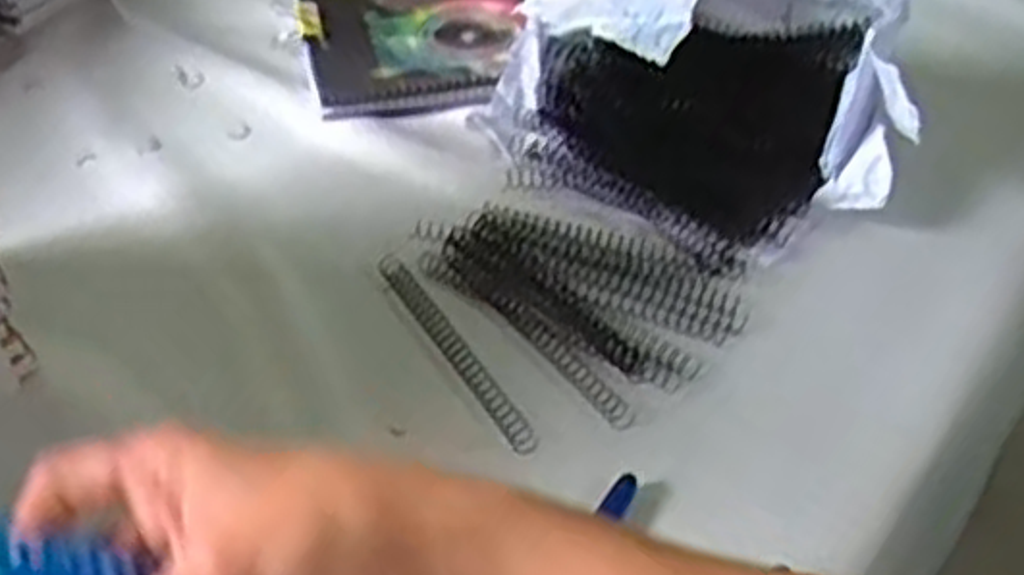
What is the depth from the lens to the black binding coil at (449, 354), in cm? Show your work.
Edge pixels: (383, 258), (533, 450)
Actual size across the line of sight: about 11.8 cm
Size in pixels = sqrt((533 - 383)^2 + (450 - 258)^2) = 244 px
Focal length: about 1230 px
Distance from the camera = focal length * actual size / size in pixels = 1230 * 11.8 / 244 = 59.5 cm
